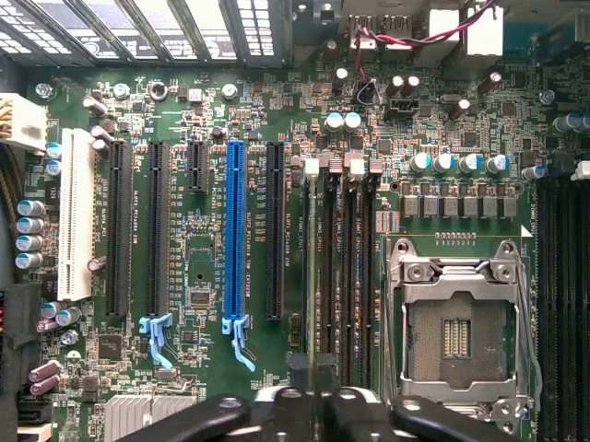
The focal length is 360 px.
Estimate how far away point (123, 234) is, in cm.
18.8
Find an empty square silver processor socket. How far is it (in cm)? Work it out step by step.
Pixel: (460, 322)
Edge pixels: (387, 333), (520, 336)
Size in the image = sqrt((520 - 387)^2 + (336 - 333)^2) = 133 px
Actual size: about 6.9 cm
Depth = focal length * actual size / size in the image = 360 * 6.9 / 133 = 18.7 cm
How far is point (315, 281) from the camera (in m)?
0.190
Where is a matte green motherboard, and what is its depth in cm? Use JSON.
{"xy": [202, 258], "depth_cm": 19.3}
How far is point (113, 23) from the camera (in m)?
0.157
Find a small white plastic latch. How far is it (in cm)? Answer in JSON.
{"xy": [312, 166], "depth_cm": 17.5}
